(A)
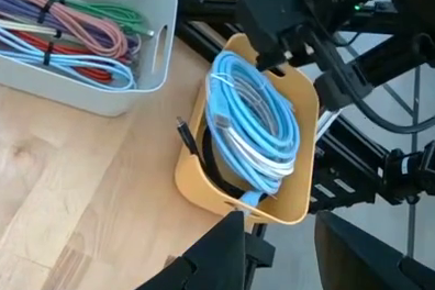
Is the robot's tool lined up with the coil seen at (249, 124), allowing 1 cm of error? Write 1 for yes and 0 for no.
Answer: 0
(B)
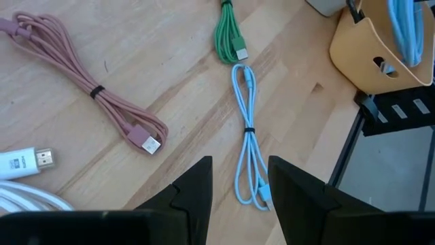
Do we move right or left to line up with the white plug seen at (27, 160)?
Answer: Left
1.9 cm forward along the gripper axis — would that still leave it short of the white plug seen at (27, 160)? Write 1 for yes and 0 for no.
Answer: 1
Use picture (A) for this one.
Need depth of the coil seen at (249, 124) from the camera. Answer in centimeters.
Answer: About 35.7 cm
